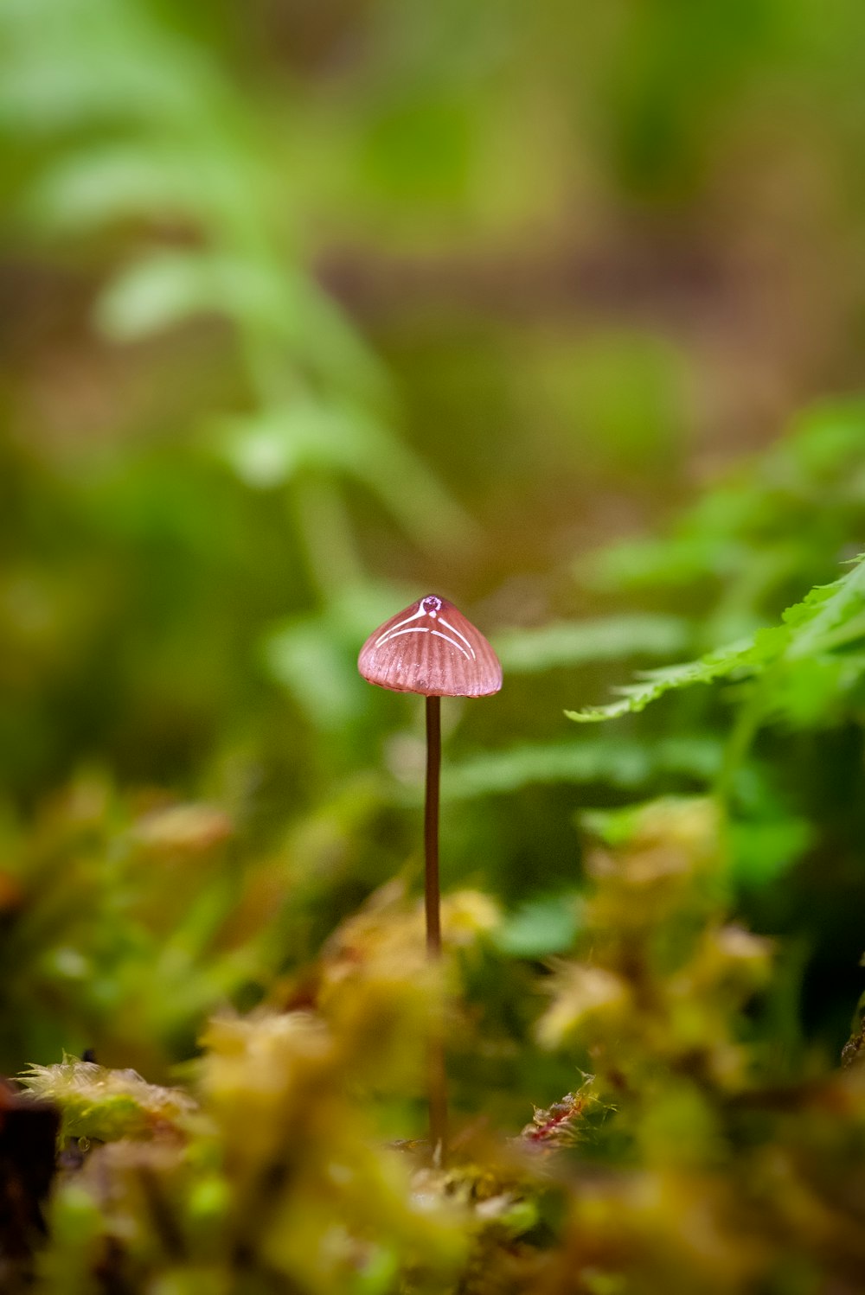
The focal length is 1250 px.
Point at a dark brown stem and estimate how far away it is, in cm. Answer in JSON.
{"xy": [435, 918], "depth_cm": 11.3}
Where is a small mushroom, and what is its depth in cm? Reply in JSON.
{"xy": [435, 675], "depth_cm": 11.2}
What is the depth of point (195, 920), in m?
0.165
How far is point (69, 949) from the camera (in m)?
0.149
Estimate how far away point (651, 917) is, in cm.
10.4
